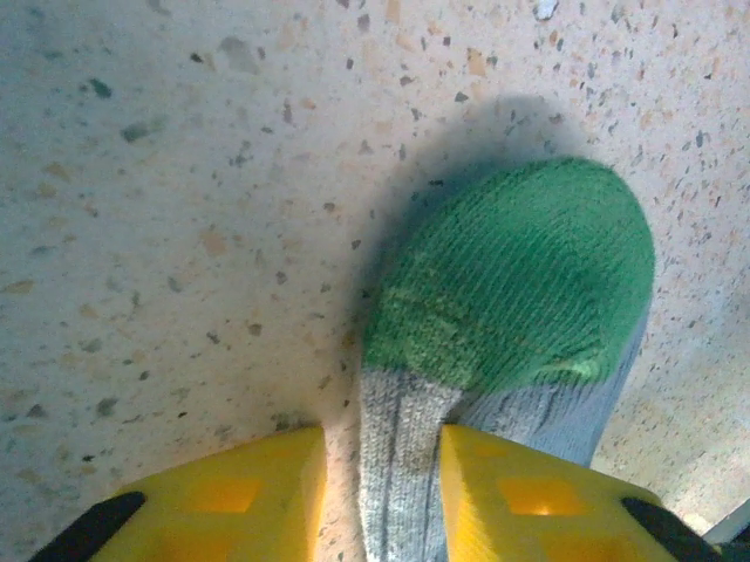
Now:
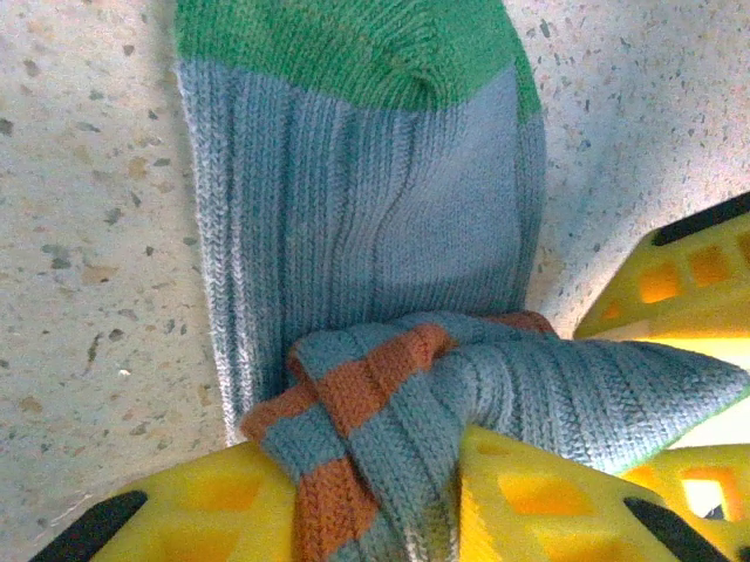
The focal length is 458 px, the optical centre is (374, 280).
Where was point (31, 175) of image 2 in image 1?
[269, 363]
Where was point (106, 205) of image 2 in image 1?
[320, 375]
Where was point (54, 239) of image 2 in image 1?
[279, 409]
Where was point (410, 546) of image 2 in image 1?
out of view
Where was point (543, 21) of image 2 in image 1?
[700, 132]
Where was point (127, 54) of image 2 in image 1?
[354, 247]
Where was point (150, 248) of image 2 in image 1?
[347, 401]
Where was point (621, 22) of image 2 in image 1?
out of view
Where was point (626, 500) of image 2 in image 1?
on the gripper
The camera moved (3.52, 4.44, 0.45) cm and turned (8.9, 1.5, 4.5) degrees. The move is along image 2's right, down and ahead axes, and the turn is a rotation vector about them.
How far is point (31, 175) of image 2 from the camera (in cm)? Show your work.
In image 1: (269, 363)
Lens distortion: small
With the camera's turn undone = (269, 363) rotated by (-8.9, -1.5, -4.5) degrees = (262, 449)
Parallax in y = 449 - 175 = 274 px
Pixels from centre = 449 - 280 = 169 px
Depth = (focal length * move down - pixels from centre * move ahead) / parallax = (458 * 4.44 - 169 * 0.45) / 274 = (2033.52 - 76.05) / 274 = 1957.47 / 274 = 7.1 cm
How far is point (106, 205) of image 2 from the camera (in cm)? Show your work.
In image 1: (320, 375)
Lens distortion: small
With the camera's turn undone = (320, 375) rotated by (-8.9, -1.5, -4.5) degrees = (316, 457)
Parallax in y = 457 - 205 = 252 px
Pixels from centre = 457 - 280 = 177 px
Depth = (focal length * move down - pixels from centre * move ahead) / parallax = (458 * 4.44 - 177 * 0.45) / 252 = (2033.52 - 79.65) / 252 = 1953.87 / 252 = 7.8 cm
